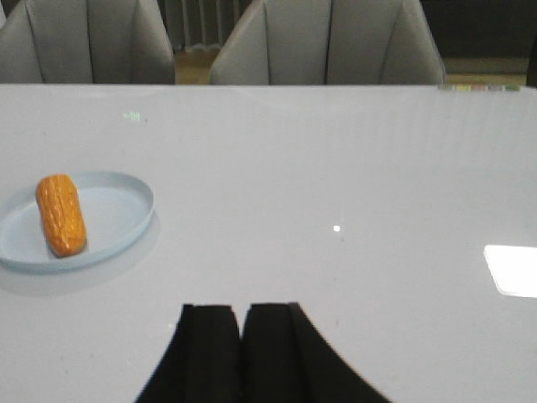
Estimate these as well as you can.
Is the corn @ [56, 196] more than 0.06 m wide from edge to edge?
no

camera fixed. does the plate @ [117, 201] move left or right to get centred horizontally?
right

Horizontally speaking, does the corn @ [56, 196] need to move left or right to be in the middle of the image?
right

